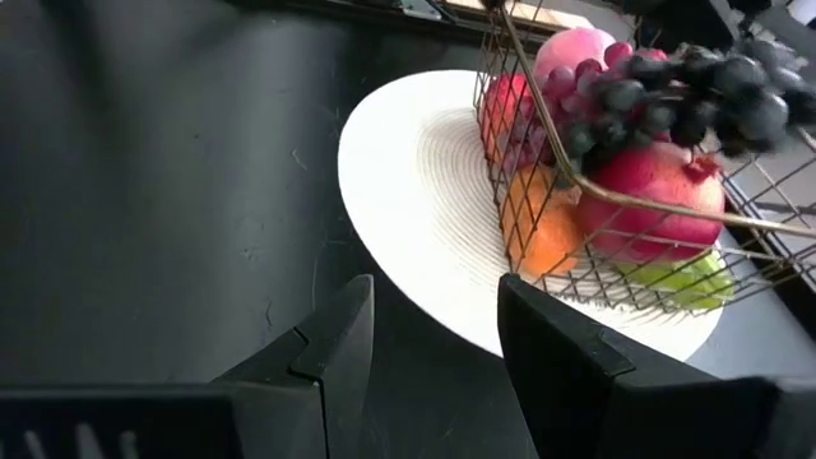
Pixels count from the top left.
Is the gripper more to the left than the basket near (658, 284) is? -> Yes.
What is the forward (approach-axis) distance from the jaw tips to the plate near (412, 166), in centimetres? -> ~25.7 centimetres.
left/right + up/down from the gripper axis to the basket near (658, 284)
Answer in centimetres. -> 17.6 centimetres right, 9.1 centimetres down.
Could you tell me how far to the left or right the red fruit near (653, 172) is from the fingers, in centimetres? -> 12.9 centimetres right.
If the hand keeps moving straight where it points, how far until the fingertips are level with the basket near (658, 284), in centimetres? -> ~17.2 centimetres.
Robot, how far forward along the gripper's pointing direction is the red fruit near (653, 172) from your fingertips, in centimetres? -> ~13.2 centimetres.
